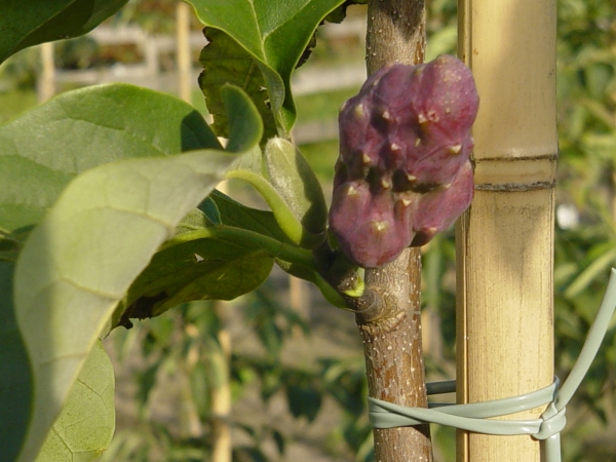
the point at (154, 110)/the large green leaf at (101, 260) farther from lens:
the point at (154, 110)
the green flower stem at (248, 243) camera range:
12 inches
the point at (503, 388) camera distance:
13 inches
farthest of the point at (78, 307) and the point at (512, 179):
the point at (512, 179)
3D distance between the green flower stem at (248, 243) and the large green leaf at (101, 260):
3 inches
